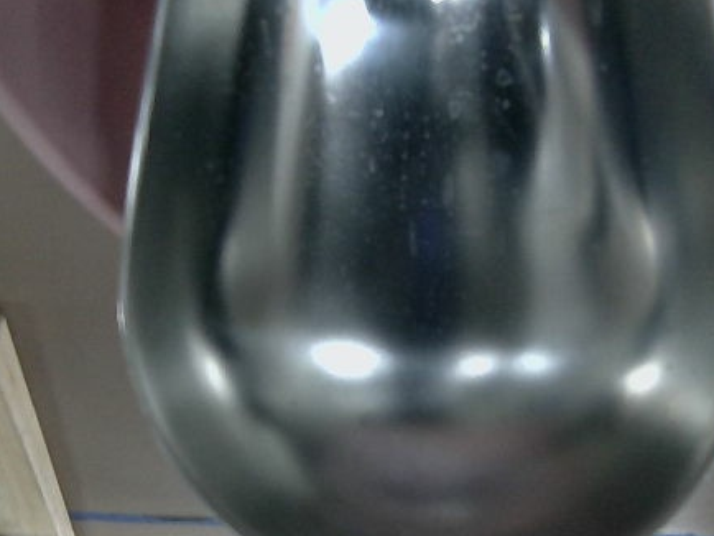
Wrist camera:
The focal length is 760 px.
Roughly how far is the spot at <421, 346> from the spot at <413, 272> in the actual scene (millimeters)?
As the crow flies, the spot at <421, 346> to the spot at <413, 272> is 10mm.

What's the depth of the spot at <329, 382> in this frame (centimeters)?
The spot at <329, 382> has a depth from the camera of 10.1cm.

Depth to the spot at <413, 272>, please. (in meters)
The spot at <413, 272> sits 0.102m from the camera.

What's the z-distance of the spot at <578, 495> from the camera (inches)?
Seen from the camera, the spot at <578, 495> lies at a depth of 3.9in.

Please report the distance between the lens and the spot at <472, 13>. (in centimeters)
The spot at <472, 13> appears at a camera distance of 10.6cm.

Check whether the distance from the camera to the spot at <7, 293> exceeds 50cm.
No.

